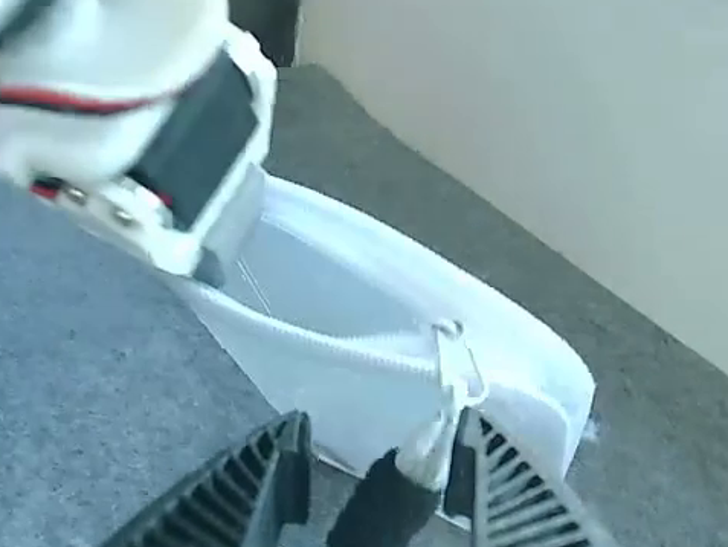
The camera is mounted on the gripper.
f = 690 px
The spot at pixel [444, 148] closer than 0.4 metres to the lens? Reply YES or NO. NO
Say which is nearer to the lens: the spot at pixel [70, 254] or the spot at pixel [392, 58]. the spot at pixel [70, 254]
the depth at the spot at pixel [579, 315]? 0.493 metres
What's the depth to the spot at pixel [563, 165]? 0.537 metres
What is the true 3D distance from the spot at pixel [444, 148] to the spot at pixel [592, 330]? 0.228 metres
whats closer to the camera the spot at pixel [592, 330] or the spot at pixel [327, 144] the spot at pixel [592, 330]
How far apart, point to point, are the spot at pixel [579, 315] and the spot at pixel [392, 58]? 0.308 metres
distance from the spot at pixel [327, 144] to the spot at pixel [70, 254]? 0.258 metres
